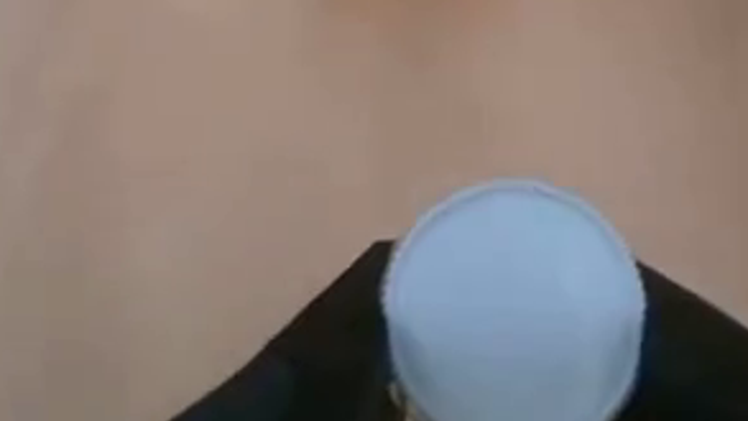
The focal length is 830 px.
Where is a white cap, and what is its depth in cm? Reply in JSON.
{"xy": [509, 284], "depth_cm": 8.6}
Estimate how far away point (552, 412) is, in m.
0.081
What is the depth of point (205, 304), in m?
0.176
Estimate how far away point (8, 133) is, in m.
0.185
